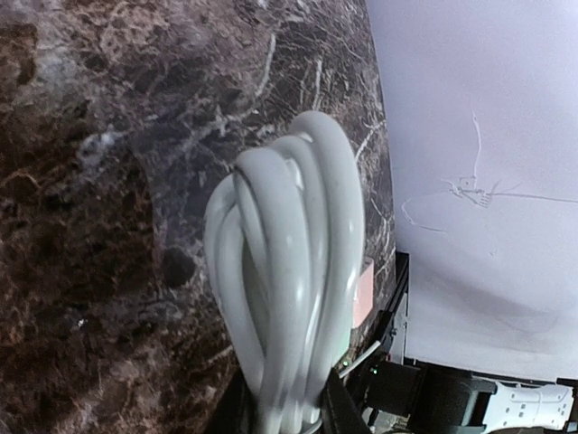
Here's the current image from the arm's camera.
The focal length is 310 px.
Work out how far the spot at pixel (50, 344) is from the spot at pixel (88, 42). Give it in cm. Straight line: 9.6cm.
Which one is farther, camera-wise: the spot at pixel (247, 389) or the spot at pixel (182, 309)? I'd go with the spot at pixel (182, 309).
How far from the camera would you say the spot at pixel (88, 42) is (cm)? About 7.5cm.
